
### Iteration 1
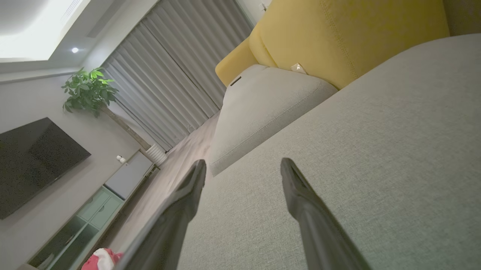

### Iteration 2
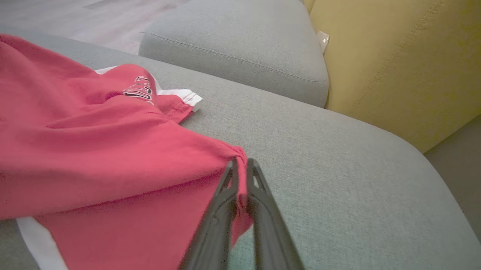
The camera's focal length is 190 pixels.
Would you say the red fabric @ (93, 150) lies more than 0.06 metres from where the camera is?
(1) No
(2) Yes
2
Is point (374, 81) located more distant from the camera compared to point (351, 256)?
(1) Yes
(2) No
1
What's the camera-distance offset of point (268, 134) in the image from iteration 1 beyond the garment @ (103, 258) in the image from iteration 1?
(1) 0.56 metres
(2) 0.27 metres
2
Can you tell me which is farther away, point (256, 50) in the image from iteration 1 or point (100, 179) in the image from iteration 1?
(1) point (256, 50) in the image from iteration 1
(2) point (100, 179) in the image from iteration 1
2
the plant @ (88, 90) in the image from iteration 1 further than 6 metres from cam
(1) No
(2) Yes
1
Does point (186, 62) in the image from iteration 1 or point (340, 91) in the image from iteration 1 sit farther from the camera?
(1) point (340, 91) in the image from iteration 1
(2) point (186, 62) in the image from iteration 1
2
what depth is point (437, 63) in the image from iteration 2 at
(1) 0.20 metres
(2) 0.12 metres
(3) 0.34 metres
3
